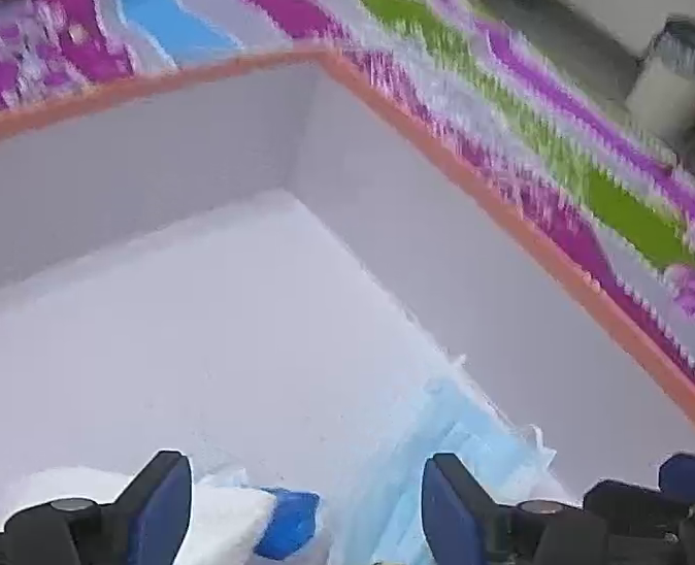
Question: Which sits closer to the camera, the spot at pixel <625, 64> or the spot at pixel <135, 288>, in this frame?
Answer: the spot at pixel <135, 288>

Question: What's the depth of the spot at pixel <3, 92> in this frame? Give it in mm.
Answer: 503 millimeters

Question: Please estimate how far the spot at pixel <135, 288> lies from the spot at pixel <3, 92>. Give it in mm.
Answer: 195 millimeters

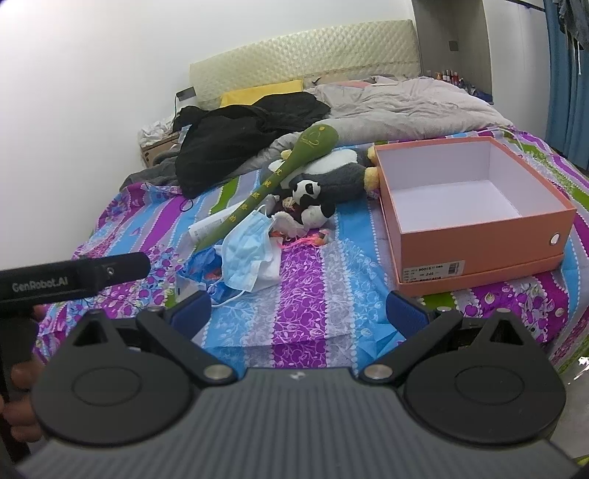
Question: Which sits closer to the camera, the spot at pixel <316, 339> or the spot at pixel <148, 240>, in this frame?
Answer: the spot at pixel <316, 339>

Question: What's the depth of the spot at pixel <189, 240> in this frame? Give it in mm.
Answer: 647 millimeters

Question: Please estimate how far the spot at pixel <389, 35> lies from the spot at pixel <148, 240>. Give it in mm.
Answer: 2122 millimeters

